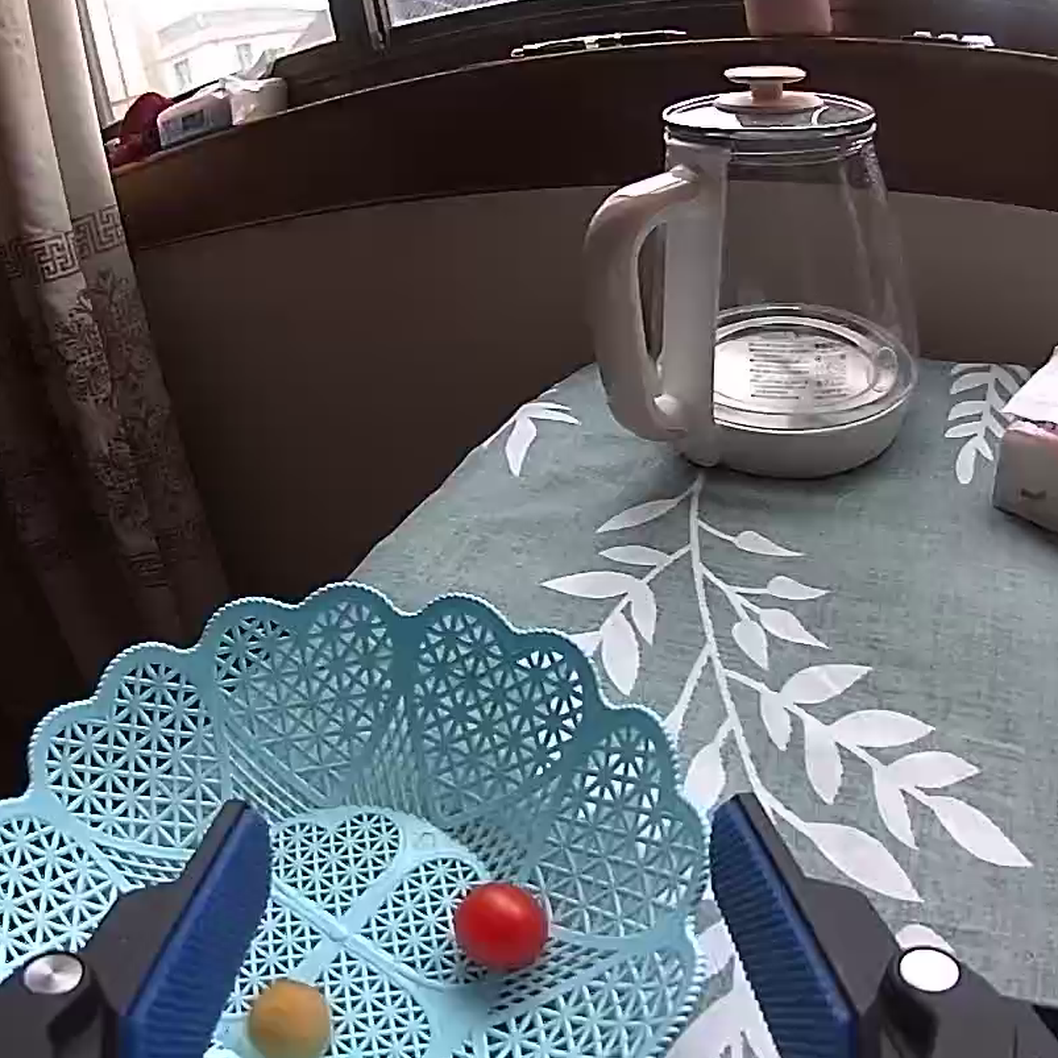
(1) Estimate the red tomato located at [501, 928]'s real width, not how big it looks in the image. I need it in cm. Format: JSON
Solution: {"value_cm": 2.7}
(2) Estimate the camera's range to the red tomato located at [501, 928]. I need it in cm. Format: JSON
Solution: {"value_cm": 21.4}
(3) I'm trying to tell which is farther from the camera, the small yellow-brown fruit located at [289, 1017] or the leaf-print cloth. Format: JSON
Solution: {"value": "leaf-print cloth"}
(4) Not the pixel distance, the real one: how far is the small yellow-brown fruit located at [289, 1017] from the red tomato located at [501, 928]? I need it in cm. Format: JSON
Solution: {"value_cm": 6.4}
